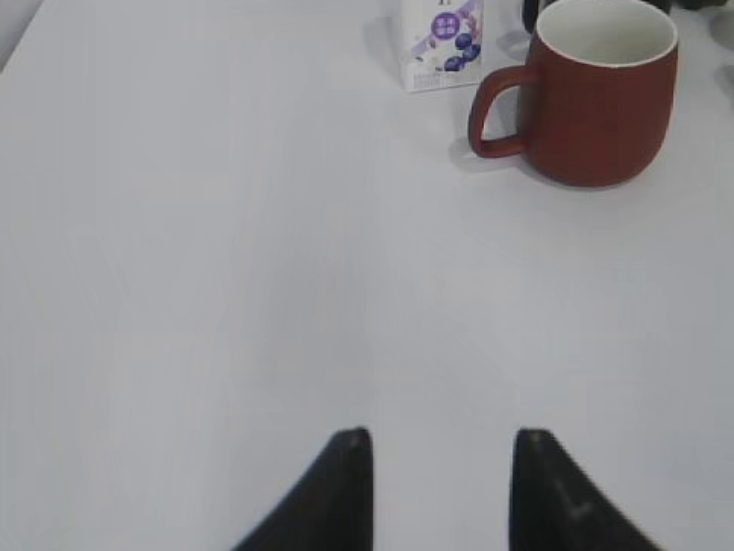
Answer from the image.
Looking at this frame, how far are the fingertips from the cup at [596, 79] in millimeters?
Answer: 315
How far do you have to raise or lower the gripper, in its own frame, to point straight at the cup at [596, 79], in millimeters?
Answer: 31 up
